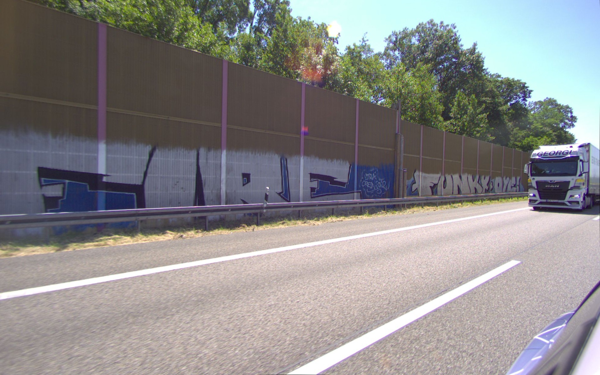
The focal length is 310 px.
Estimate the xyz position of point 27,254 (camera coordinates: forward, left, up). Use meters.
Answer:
(6.47, 5.60, -1.41)

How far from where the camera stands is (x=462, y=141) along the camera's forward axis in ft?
96.8

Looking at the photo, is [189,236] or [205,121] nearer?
[189,236]

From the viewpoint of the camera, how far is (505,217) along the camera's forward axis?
14.1m

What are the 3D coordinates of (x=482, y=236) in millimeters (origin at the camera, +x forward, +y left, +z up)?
(8772, -5258, -1436)

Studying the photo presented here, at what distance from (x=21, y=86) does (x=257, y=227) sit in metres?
7.33

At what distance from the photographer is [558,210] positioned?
17443mm

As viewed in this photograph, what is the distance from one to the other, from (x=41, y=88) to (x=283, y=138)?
27.3 feet

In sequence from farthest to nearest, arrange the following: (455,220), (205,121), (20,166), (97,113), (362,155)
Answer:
(362,155)
(455,220)
(205,121)
(97,113)
(20,166)

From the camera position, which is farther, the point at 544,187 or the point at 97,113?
the point at 544,187

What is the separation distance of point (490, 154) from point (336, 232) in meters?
32.4

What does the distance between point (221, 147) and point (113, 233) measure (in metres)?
4.66

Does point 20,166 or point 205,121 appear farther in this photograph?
point 205,121

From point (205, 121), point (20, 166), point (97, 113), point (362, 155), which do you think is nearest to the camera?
point (20, 166)

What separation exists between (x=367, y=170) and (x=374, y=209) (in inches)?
86.7

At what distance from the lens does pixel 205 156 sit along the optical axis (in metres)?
11.4

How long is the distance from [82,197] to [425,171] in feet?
76.0

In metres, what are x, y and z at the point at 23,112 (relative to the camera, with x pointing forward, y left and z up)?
(8.18, 7.17, 1.82)

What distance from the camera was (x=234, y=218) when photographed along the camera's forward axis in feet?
40.1

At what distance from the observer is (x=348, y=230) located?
32.4 feet

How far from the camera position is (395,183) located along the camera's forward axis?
19.5 metres

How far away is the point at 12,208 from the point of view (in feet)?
26.5

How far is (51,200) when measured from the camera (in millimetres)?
8601
